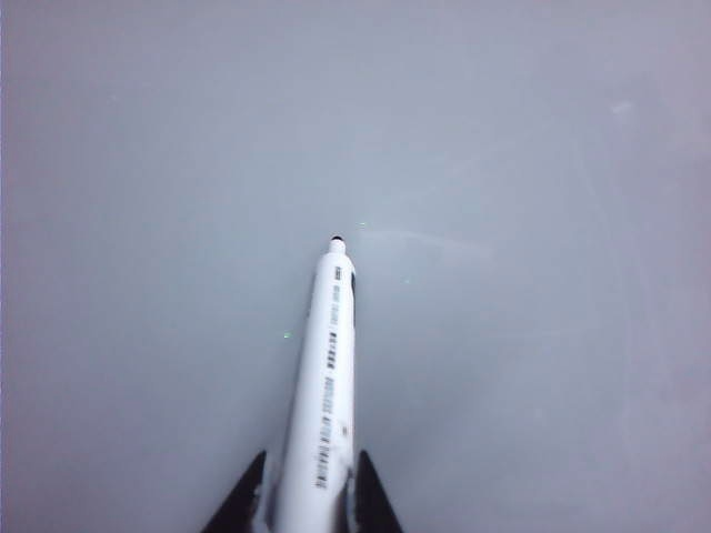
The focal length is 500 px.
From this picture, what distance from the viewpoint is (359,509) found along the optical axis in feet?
0.26

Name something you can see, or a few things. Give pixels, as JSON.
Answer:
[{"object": "marker pen", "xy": [324, 378]}]
